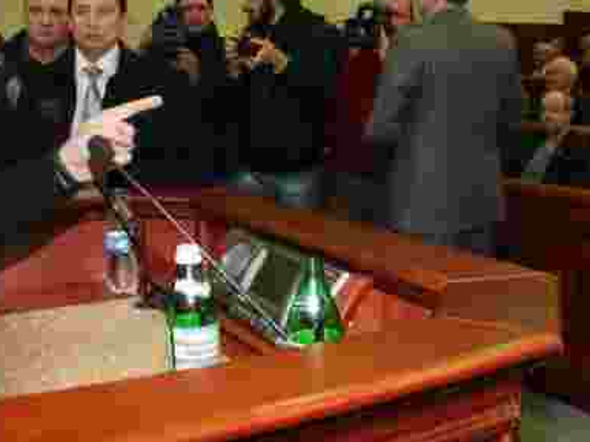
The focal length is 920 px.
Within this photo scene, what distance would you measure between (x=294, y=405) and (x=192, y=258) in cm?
60

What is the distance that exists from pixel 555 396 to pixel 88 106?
2.17 meters

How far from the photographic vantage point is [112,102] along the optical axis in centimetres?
273

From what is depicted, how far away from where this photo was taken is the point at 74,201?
2.23 metres

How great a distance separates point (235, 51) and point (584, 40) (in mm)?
5230

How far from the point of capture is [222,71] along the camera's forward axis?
3.85 m

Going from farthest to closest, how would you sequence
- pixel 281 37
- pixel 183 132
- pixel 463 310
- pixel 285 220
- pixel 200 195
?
pixel 281 37
pixel 183 132
pixel 200 195
pixel 285 220
pixel 463 310

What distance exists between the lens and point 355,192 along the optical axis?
17.3 feet

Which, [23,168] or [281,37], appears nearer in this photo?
[23,168]

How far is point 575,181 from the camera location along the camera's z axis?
4.10m

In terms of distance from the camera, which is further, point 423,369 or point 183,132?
point 183,132

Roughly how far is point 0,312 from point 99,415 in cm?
133

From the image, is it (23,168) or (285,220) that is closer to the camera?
(23,168)

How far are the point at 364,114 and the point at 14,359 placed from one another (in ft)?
11.2

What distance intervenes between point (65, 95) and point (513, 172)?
8.24ft

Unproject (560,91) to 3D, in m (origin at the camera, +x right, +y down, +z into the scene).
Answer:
(1.26, -0.62, 4.38)

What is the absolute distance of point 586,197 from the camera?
11.7 feet

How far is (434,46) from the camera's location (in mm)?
3108

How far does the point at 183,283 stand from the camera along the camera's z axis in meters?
1.40

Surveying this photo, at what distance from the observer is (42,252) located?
221cm

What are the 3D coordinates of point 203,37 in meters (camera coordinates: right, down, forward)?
(-0.40, -0.80, 3.94)

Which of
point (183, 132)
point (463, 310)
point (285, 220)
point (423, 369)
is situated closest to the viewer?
point (423, 369)

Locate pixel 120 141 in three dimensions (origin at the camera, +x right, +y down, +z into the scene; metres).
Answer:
(-0.29, -0.13, 1.53)
